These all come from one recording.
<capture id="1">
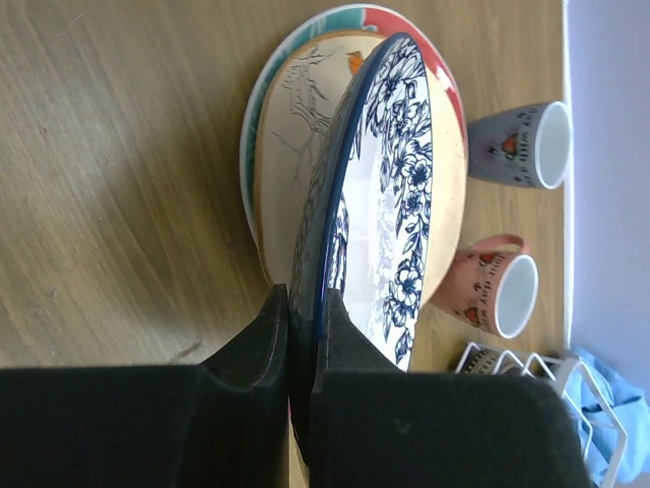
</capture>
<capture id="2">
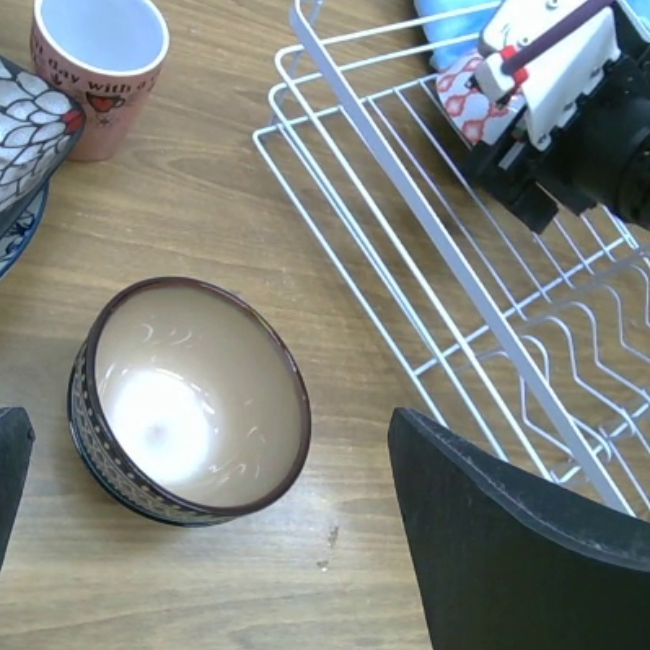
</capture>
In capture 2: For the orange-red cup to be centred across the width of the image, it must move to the right.
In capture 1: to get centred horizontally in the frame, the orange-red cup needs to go left.
